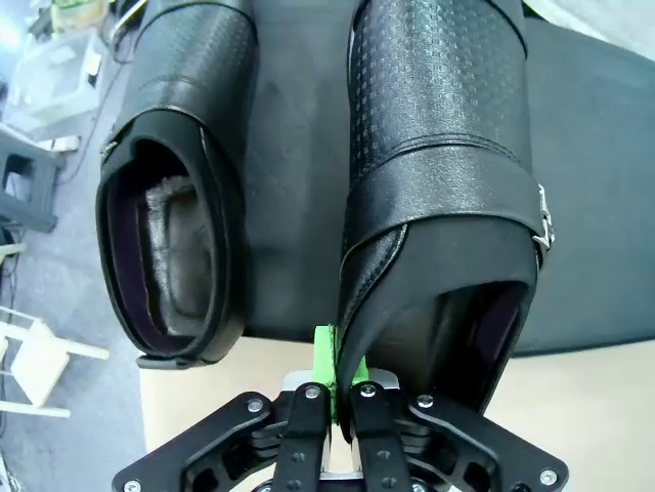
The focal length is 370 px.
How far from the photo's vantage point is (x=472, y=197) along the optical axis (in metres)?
0.095

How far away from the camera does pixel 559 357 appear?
297 millimetres

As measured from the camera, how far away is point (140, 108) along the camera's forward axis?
0.469 ft

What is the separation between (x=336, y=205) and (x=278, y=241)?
4.4 centimetres

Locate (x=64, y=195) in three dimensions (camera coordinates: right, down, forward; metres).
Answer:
(-1.061, -0.216, 1.226)

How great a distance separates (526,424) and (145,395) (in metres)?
0.367

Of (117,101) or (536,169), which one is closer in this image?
(536,169)

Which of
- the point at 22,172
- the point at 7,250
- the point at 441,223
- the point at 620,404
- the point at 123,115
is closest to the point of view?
the point at 441,223

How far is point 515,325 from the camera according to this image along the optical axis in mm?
107

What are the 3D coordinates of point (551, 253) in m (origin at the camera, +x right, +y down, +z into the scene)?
(0.161, 0.004, 0.233)

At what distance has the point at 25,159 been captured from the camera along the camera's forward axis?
1113 millimetres

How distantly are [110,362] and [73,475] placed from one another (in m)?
0.664

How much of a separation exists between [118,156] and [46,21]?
1722mm

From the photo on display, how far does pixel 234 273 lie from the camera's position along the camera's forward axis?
0.590 ft

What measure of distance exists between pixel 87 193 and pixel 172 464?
4.851 feet

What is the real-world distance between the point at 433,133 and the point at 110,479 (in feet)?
5.574

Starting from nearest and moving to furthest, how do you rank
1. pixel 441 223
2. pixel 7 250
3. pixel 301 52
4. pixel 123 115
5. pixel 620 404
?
pixel 441 223 → pixel 123 115 → pixel 301 52 → pixel 620 404 → pixel 7 250

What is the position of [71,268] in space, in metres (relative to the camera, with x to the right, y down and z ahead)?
(-0.997, 0.076, 1.202)

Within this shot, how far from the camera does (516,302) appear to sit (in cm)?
10.5

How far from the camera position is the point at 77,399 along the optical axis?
1165 millimetres

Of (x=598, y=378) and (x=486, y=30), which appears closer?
(x=486, y=30)

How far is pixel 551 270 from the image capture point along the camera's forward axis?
0.769 ft

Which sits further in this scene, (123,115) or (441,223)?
(123,115)
